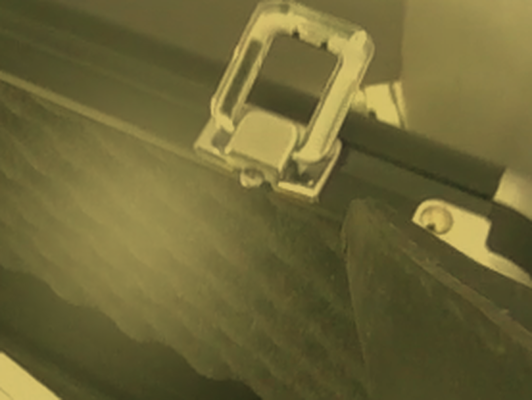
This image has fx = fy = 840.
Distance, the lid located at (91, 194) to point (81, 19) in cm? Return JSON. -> {"result_cm": 8.1}
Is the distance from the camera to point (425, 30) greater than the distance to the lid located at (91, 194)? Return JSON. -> {"result": true}
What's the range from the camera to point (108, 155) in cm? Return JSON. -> {"result_cm": 23.8}
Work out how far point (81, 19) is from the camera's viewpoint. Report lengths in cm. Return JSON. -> {"result_cm": 20.2}
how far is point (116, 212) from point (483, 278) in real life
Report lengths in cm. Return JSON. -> {"result_cm": 18.0}
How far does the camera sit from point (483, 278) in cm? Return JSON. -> {"result_cm": 11.0}
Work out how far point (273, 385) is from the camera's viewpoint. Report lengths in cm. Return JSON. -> {"result_cm": 33.4}
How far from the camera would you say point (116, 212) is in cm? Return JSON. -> {"result_cm": 27.2}
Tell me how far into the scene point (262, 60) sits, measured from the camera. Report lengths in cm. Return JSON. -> {"result_cm": 17.8}
